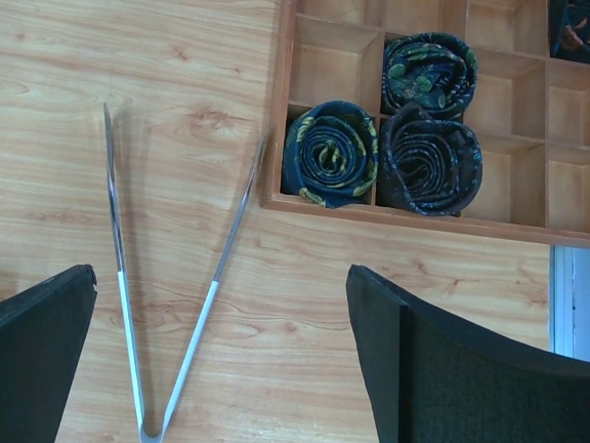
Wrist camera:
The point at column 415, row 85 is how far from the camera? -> Estimated at 39.5 cm.
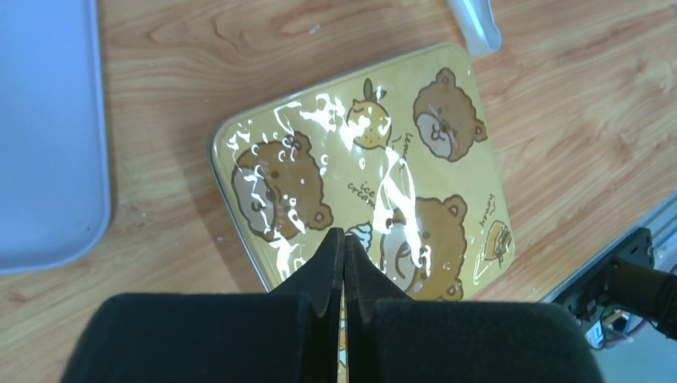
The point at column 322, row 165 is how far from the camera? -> Estimated at 20.5 cm.
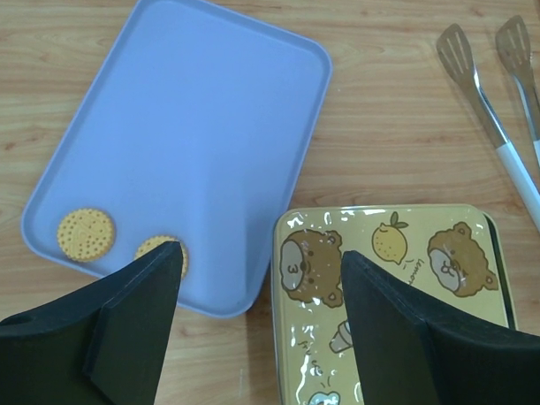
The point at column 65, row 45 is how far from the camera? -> Estimated at 39.1 cm.
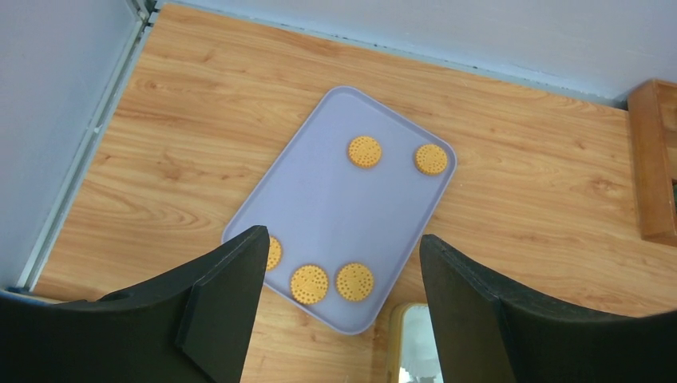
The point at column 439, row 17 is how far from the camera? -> Estimated at 51.3 cm.
